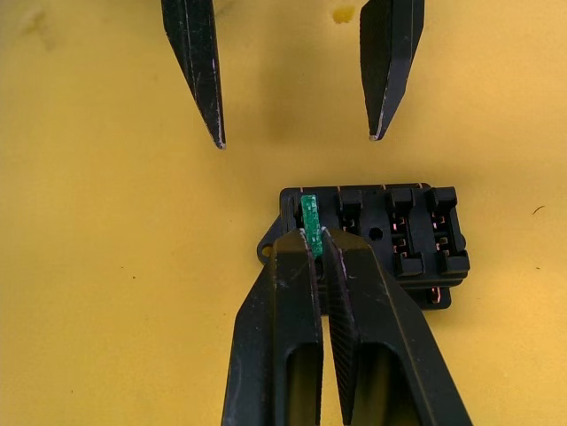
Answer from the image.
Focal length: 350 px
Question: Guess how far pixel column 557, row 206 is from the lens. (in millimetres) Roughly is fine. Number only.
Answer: 154

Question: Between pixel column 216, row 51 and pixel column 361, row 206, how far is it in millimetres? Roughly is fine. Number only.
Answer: 75

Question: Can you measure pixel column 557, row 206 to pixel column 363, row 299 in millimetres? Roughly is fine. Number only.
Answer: 142

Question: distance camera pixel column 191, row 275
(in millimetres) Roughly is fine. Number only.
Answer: 138

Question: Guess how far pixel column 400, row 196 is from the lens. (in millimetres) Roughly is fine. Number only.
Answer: 128

